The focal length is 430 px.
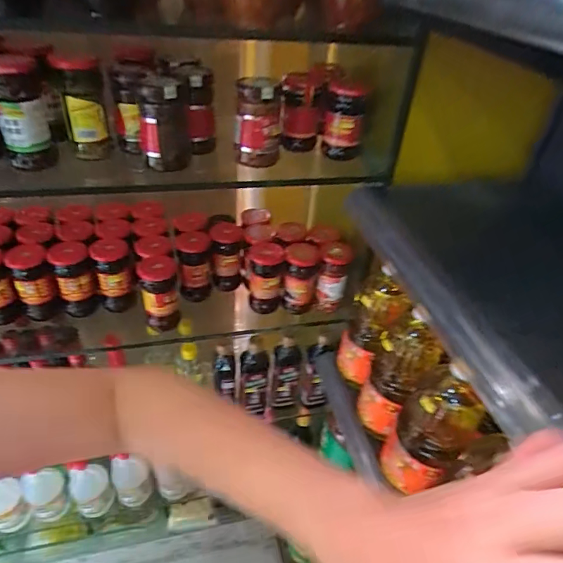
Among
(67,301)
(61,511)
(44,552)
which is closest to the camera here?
(67,301)

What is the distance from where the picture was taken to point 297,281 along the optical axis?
2.729 feet

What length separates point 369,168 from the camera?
0.745 meters

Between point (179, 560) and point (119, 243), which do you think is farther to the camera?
point (179, 560)

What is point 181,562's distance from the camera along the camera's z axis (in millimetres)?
1501

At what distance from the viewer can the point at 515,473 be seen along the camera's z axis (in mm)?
186

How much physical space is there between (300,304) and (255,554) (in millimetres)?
1137

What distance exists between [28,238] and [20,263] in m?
0.072

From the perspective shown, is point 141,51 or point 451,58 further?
point 451,58

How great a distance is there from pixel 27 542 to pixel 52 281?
89.9 centimetres

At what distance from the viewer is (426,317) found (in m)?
0.666

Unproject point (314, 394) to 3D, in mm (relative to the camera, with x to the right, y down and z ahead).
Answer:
(80, 277, 1042)

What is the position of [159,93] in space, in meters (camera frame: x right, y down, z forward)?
(-0.160, -0.246, 0.556)

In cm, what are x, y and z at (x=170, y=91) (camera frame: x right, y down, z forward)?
(-14.3, -24.4, 54.7)

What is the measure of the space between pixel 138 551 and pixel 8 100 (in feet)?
4.584

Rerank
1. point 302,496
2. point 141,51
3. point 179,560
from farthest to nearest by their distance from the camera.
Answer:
point 179,560 → point 141,51 → point 302,496

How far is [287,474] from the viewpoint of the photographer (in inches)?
11.09

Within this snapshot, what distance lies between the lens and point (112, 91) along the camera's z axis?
2.015 ft

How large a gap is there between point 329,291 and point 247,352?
23.6cm

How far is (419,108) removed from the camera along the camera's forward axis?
0.765m

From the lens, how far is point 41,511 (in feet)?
3.609

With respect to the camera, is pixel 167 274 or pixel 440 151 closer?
pixel 167 274

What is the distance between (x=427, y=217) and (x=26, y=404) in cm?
69.0
